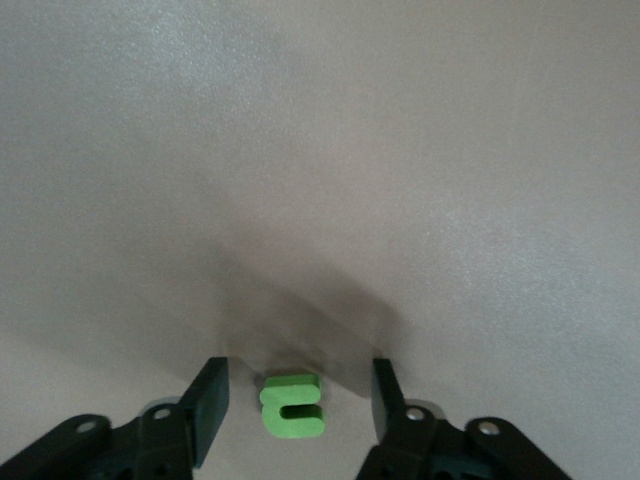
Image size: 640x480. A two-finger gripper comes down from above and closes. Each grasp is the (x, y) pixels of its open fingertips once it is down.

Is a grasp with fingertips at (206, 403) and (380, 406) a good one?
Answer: Yes

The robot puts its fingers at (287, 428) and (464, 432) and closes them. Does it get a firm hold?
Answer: No

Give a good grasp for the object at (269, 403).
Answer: [[236, 404], [349, 399]]

